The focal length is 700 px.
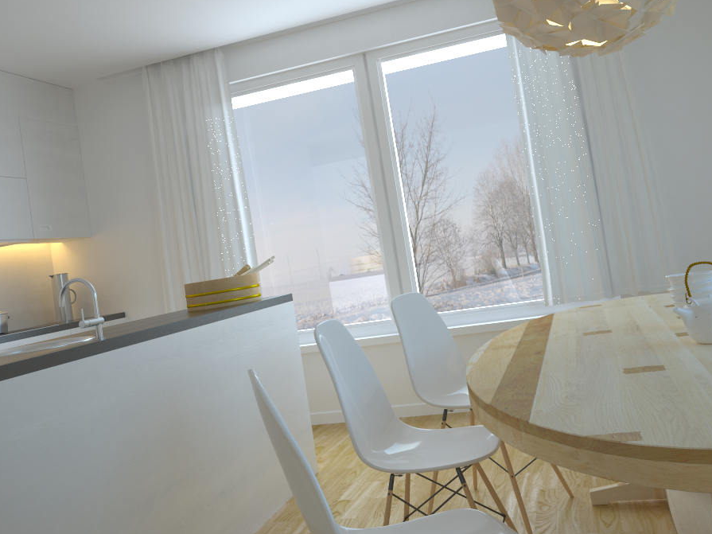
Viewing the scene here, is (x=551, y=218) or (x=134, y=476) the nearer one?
(x=134, y=476)

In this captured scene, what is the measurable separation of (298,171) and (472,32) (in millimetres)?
1523

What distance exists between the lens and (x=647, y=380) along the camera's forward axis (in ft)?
5.07

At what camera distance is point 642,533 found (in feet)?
8.16

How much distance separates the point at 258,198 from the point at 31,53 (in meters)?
1.75

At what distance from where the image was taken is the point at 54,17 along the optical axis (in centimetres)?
394

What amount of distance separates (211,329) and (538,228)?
90.2 inches

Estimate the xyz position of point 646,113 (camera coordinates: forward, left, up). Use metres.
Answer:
(4.17, -1.75, 0.92)

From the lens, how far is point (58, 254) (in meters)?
5.49

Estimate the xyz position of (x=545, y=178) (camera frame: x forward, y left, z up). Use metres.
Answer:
(4.33, -1.18, 0.55)

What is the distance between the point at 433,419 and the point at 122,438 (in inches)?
101

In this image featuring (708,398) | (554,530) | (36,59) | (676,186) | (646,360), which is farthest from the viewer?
(36,59)

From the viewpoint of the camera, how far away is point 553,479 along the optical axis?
10.3ft

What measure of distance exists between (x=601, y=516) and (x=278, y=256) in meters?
2.95

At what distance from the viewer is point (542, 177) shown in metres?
4.32

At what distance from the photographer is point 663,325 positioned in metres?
2.24

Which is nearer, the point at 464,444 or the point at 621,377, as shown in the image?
the point at 621,377

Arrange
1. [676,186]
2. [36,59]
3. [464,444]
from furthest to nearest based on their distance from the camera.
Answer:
1. [36,59]
2. [676,186]
3. [464,444]

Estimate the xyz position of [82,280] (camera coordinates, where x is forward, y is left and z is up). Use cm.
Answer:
(239, 92, -4)

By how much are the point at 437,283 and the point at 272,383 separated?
1.64m

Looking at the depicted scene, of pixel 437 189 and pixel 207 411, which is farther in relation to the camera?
pixel 437 189

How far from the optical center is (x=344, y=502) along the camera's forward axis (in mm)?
3285

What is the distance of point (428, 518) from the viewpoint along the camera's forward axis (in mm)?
1662
